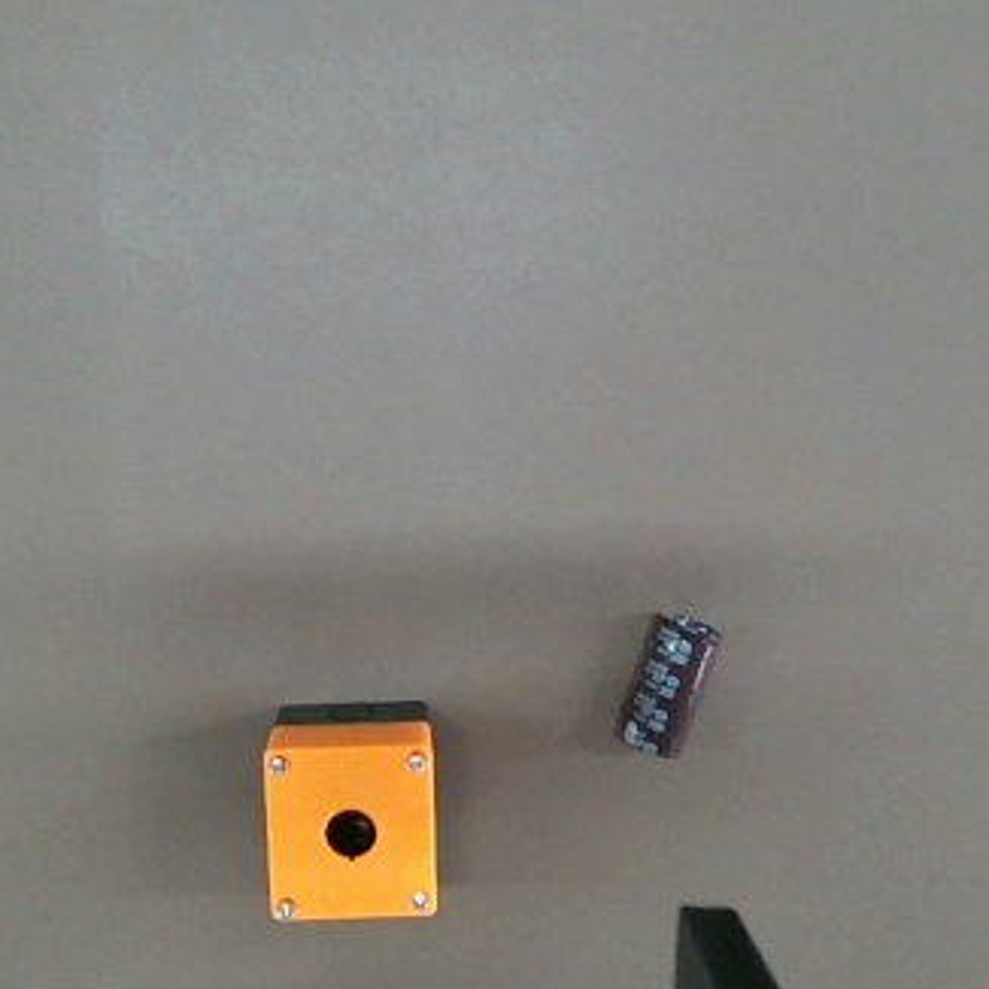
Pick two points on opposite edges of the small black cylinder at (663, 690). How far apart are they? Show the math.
Actual size ≈ 6.6 cm
Opposite edges: (643, 753), (688, 618)
Size in pixels = √((688 - 643)² + (753 - 618)²) = 142 px
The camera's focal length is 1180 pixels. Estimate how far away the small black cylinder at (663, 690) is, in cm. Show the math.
Distance from the camera = focal length × actual size / size in pixels = 1180 × 6.6 / 142 = 54.8 cm
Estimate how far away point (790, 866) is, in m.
0.573
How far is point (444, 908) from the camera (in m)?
0.571
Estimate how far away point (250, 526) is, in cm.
54.2
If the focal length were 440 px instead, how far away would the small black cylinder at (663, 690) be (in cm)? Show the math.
Distance from the camera = focal length × actual size / size in pixels = 440 × 6.6 / 142 = 20.5 cm
